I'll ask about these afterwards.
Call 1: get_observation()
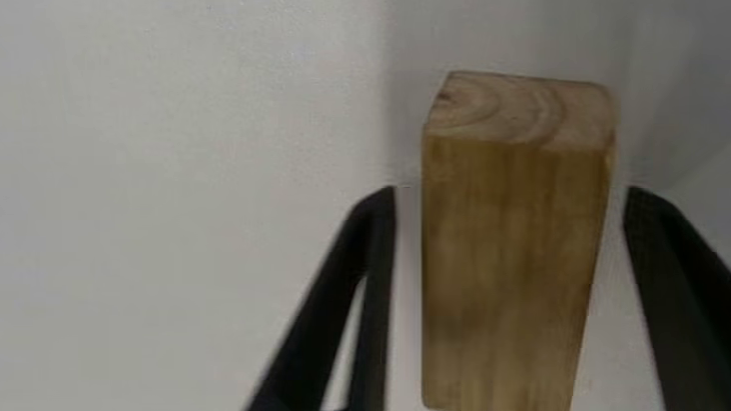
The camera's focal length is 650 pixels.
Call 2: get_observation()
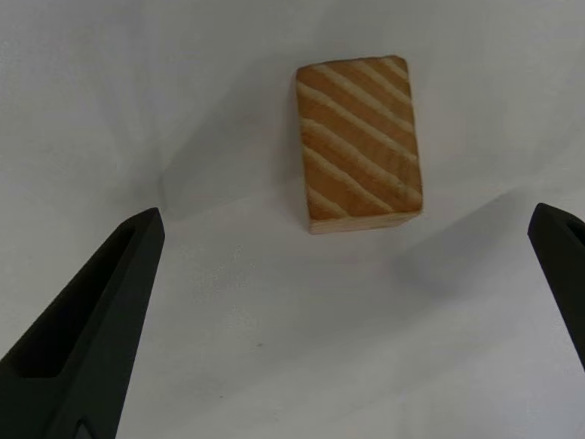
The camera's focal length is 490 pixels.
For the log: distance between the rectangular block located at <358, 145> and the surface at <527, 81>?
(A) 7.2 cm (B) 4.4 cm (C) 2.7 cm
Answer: (B) 4.4 cm
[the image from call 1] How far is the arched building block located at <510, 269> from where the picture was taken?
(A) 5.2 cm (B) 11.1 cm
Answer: (B) 11.1 cm
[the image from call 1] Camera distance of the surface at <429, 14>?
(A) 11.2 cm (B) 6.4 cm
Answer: (A) 11.2 cm
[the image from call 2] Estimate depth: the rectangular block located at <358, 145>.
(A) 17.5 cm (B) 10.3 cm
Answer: (B) 10.3 cm
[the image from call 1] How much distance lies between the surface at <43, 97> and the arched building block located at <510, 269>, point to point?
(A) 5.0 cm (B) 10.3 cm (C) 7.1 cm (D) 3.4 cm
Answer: (B) 10.3 cm
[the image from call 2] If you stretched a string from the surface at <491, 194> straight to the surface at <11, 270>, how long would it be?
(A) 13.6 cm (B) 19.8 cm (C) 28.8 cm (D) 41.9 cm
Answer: (A) 13.6 cm
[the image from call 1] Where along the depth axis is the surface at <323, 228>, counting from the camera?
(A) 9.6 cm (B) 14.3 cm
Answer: (B) 14.3 cm
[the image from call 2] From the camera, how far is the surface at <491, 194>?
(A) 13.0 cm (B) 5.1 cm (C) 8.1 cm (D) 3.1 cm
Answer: (A) 13.0 cm
